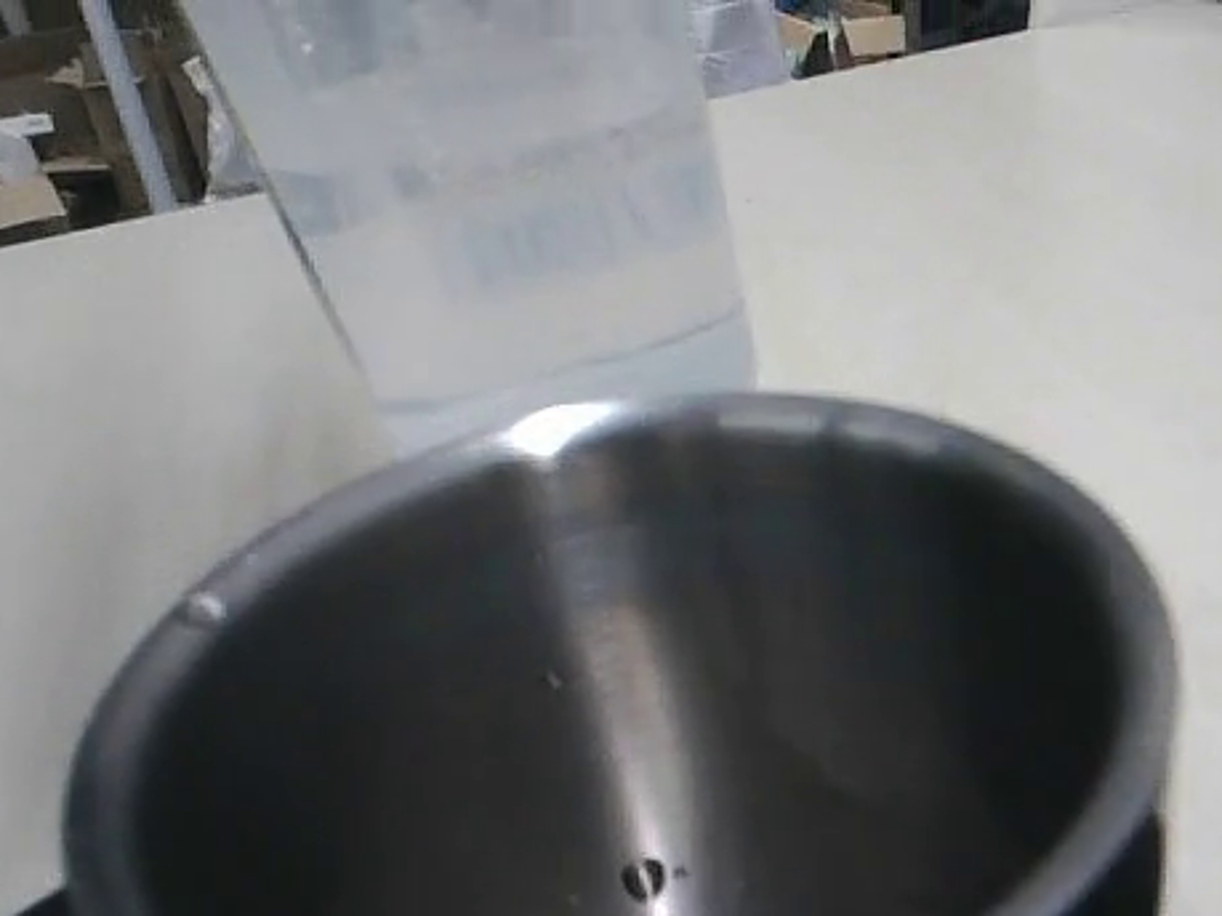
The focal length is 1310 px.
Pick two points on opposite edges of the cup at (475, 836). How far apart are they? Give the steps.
Physical size ~ 6.6 cm
Endpoints: (65, 836), (1164, 836)
Size in the image = 1164 - 65 = 1099 px
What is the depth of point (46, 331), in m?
0.403
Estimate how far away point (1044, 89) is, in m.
0.484
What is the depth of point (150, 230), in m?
0.481
